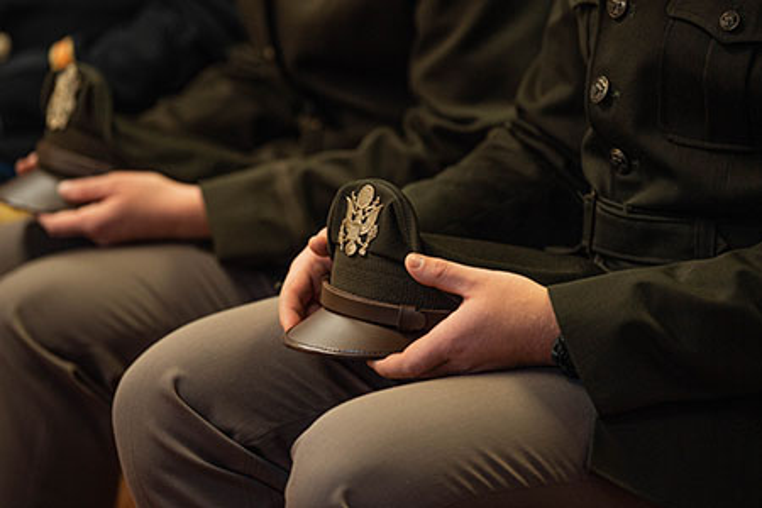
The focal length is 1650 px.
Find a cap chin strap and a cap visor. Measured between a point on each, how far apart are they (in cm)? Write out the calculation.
Cap chin strap: at (380, 310), depth ≈ 144.9 cm
Cap visor: at (344, 337), depth ≈ 144.7 cm
Difference across the image ≈ 3.9 cm
Depth difference = 144.9 - 144.7 = 0.2 cm
Distance = √(difference across the image² + depth difference²) = √(3.9² + 0.2²) = 3.9 cm
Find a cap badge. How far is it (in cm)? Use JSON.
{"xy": [359, 220], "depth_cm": 148.7}
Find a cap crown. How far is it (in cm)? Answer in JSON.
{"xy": [378, 246], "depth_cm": 146.3}
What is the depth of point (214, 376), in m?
1.540
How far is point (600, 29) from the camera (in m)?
1.498
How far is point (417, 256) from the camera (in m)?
1.431
